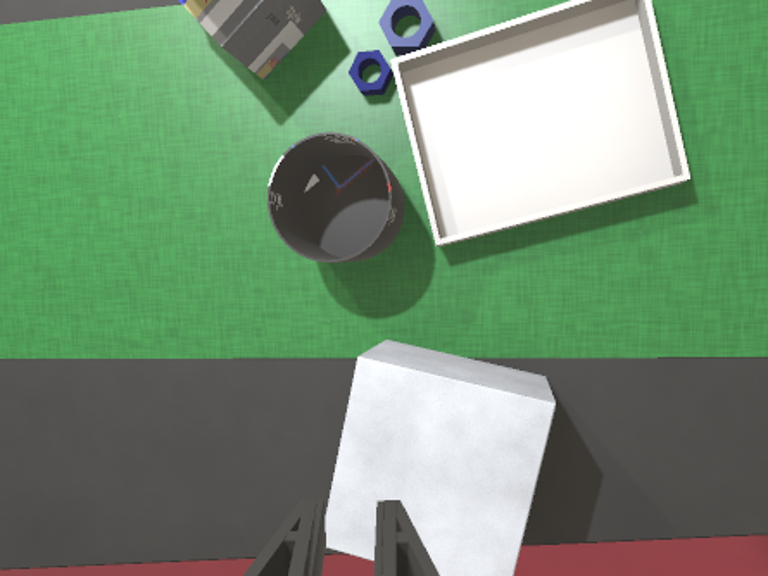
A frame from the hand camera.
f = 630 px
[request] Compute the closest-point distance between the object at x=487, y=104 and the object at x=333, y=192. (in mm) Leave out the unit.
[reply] 15
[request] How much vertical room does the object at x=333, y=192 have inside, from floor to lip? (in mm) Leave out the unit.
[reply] 61
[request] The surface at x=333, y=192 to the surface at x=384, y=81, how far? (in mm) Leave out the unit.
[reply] 82
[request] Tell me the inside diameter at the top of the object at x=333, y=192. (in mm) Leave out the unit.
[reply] 77
